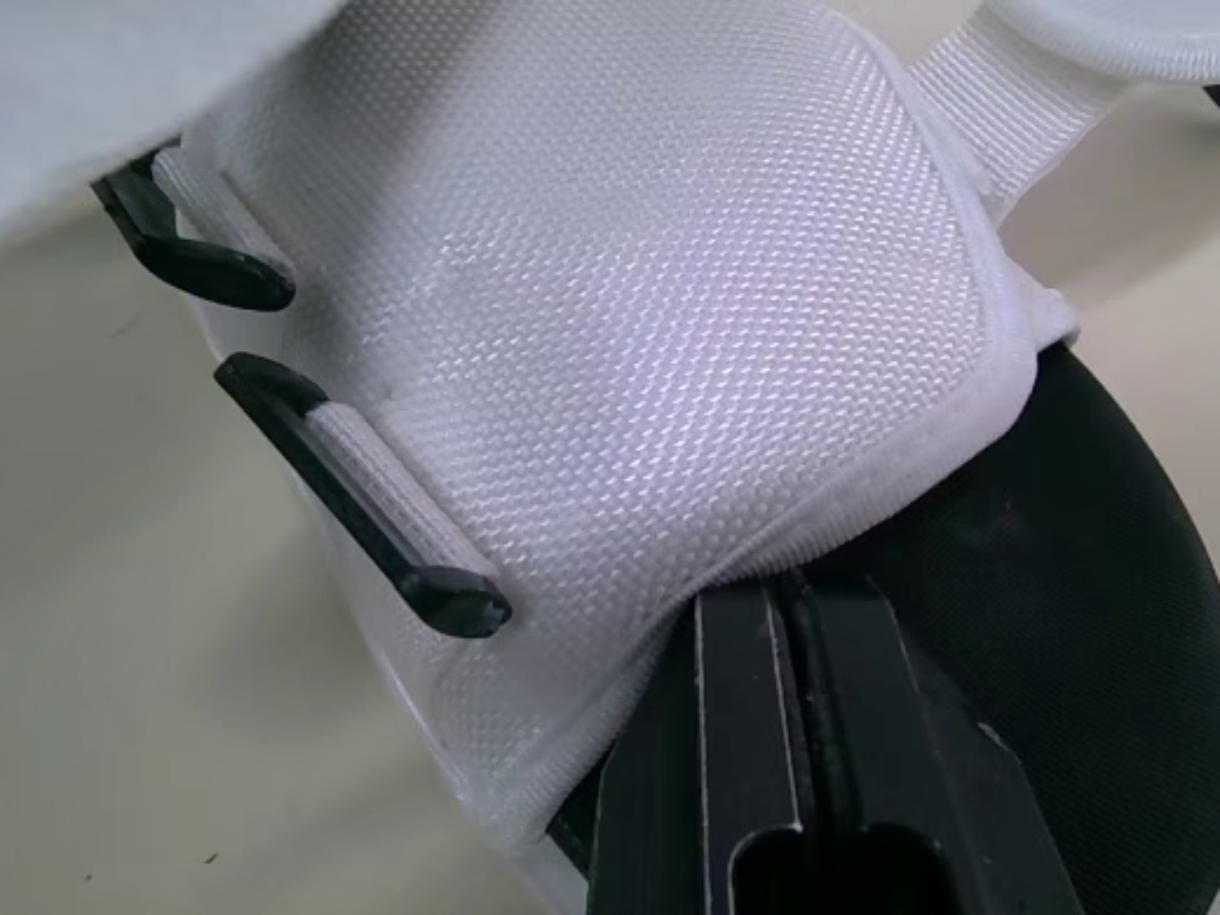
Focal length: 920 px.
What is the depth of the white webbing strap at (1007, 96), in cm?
13.4
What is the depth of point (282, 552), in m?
0.12
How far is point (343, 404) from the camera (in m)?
0.09
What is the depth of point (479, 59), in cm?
9.7
